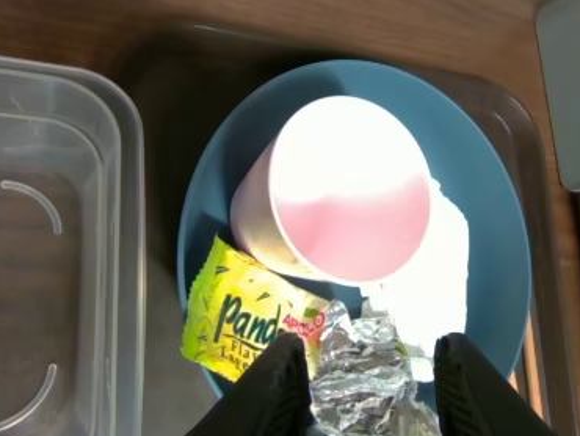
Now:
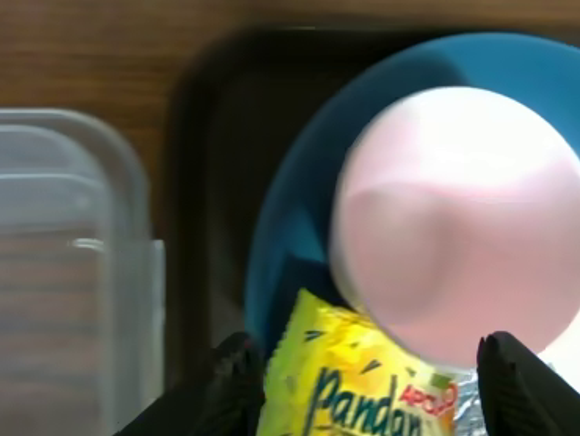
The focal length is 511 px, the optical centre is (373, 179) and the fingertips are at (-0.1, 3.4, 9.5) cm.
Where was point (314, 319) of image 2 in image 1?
[223, 258]
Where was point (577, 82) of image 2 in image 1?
[425, 108]
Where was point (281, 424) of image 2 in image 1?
[199, 328]
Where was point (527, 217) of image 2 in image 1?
[387, 194]
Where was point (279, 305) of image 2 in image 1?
[195, 245]
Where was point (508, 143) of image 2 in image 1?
[381, 143]
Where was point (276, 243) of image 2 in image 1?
[196, 202]
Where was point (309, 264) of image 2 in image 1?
[215, 218]
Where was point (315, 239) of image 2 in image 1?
[222, 200]
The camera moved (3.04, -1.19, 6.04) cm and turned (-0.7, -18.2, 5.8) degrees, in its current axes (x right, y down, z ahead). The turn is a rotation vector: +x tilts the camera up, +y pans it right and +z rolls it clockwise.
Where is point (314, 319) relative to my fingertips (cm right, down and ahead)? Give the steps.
Match in image 1: (223, 258)
Lens distortion: small
Corrected for the turn = (223, 258) rotated by (0.7, 18.2, -5.8) degrees = (397, 255)
Disparity in x = 397 - 314 = 83 px
Pixels from centre = 397 - 373 = 24 px
Depth = (focal length * move right - pixels from centre * move ahead) / disparity = (511 * 3.04 - 24 * 6.04) / 83 = (1553.44 - 144.96) / 83 = 1408.48 / 83 = 17.0 cm
Right of the camera = (x - centre x) * depth / focal length = (314 - 373) * 17.0 / 511 = -2.0 cm
Down from the camera = (y - centre y) * depth / focal length = (319 - 179) * 17.0 / 511 = 4.7 cm
Offset = (right, down, depth) - fingertips = (-2.0, 4.7, 17.0) - (-0.1, 3.4, 9.5) = (-1.9, 1.3, 7.5) cm
Would closing now pinch that exact spot? no
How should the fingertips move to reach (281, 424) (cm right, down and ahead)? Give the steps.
Match in image 1: (199, 328)
Lens distortion: small
Corrected for the turn = (199, 328) rotated by (0.7, 18.2, -5.8) degrees = (382, 322)
Disparity in y = 322 - 424 = -102 px
Pixels from centre = 322 - 179 = 143 px
Depth = (focal length * move down - pixels from centre * move ahead) / disparity = (511 * (-1.19) - 143 * 6.04) / (-102) = (-608.09 - 863.72) / (-102) = -1471.81 / (-102) = 14.4 cm
Right of the camera = (x - centre x) * depth / focal length = (281 - 373) * 14.4 / 511 = -2.6 cm
Down from the camera = (y - centre y) * depth / focal length = (424 - 179) * 14.4 / 511 = 6.9 cm
Offset = (right, down, depth) - fingertips = (-2.6, 6.9, 14.4) - (-0.1, 3.4, 9.5) = (-2.5, 3.5, 4.9) cm
Would closing now pinch that exact spot? no
